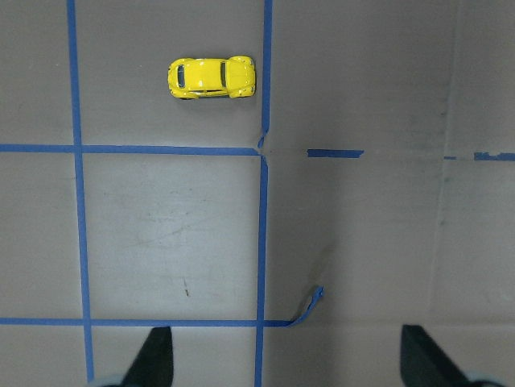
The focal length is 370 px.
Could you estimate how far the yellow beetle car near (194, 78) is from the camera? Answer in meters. 0.431
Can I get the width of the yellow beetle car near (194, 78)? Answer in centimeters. 4.2
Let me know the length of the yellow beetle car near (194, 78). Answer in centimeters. 10.4
